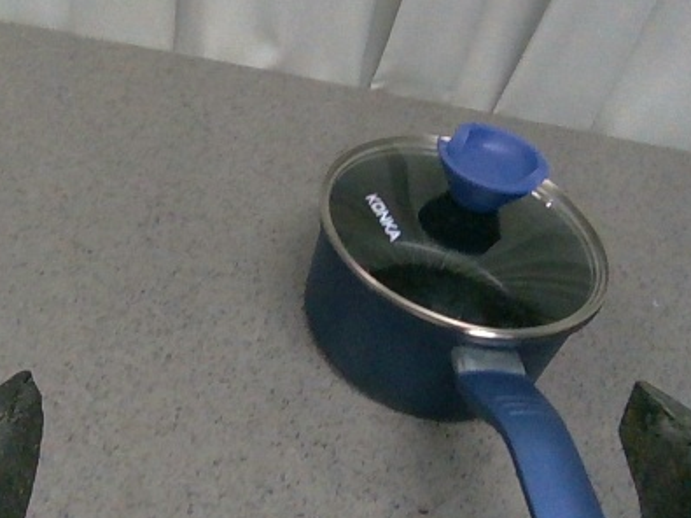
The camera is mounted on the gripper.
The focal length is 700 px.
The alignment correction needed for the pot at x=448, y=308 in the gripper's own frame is 8.2 centimeters to the right and 12.1 centimeters down.
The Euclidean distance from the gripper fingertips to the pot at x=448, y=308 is 25.8 centimeters.
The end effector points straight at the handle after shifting 10.0 centimeters to the right and 13.9 centimeters down.
